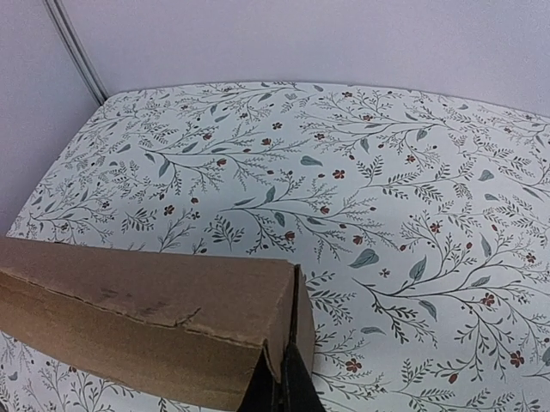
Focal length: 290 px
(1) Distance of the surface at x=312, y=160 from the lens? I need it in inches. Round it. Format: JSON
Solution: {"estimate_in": 16}
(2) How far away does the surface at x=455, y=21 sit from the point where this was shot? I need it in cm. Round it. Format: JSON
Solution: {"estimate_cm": 35}
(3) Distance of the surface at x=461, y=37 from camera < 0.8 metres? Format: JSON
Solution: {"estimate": true}
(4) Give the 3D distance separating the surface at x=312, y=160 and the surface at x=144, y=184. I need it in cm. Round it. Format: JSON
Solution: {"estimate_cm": 26}
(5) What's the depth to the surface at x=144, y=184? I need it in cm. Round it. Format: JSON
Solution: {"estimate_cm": 43}
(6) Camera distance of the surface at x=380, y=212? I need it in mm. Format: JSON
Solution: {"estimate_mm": 335}
